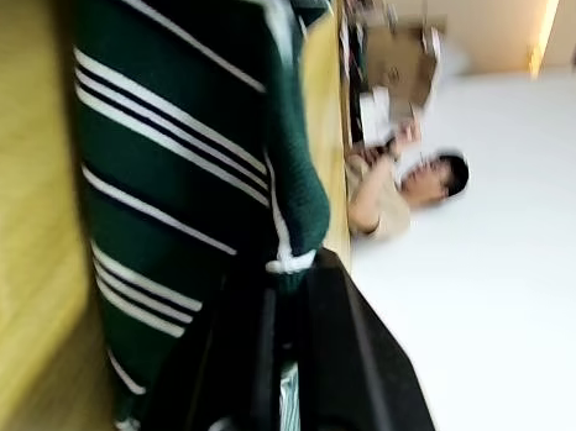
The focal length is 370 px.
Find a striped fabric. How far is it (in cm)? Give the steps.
Location: (199, 175)
Edge pixels: (82, 166), (309, 155)
Apparent span = sqrt((309 - 82)**2 + (166 - 155)**2) = 227 px
Actual span ~ 5.1 cm
Depth = focal length * actual span / apparent span = 370 * 5.1 / 227 = 8.3 cm
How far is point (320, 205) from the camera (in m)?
0.079
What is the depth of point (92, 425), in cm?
9.7
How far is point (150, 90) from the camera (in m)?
0.082
